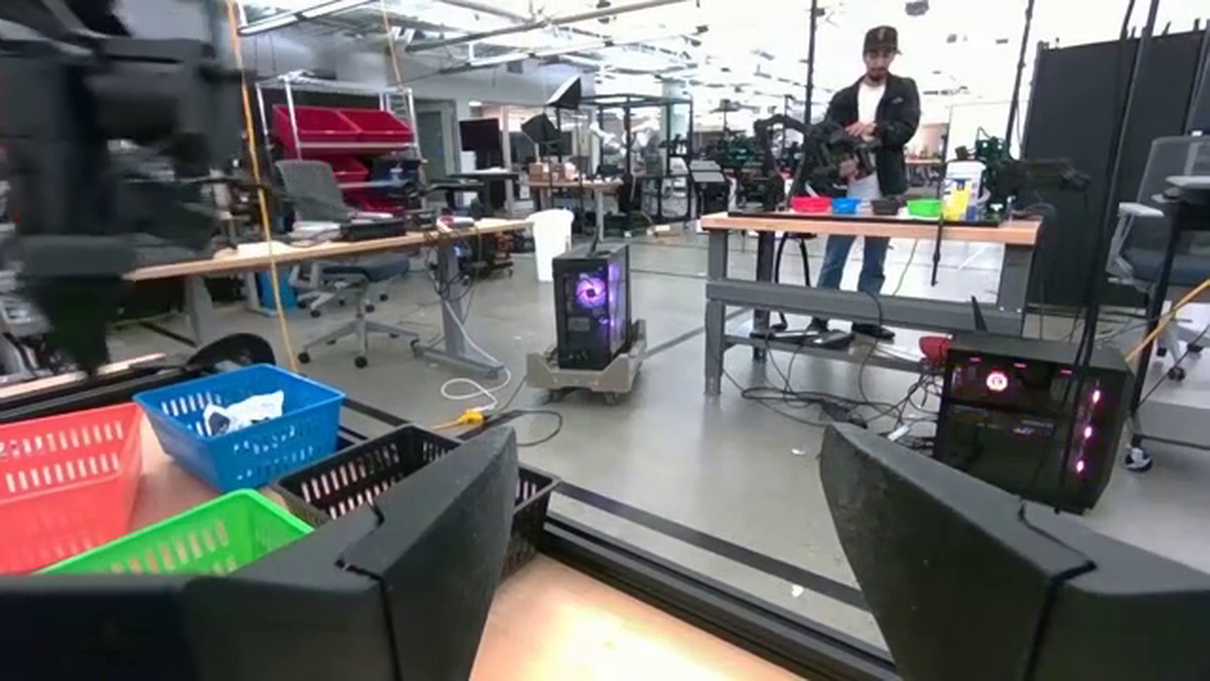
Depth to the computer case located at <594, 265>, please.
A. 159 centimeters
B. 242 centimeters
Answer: B
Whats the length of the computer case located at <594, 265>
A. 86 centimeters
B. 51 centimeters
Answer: B
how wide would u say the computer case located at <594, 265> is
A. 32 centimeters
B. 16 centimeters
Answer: A
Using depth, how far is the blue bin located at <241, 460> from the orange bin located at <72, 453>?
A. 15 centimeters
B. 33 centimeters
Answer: A
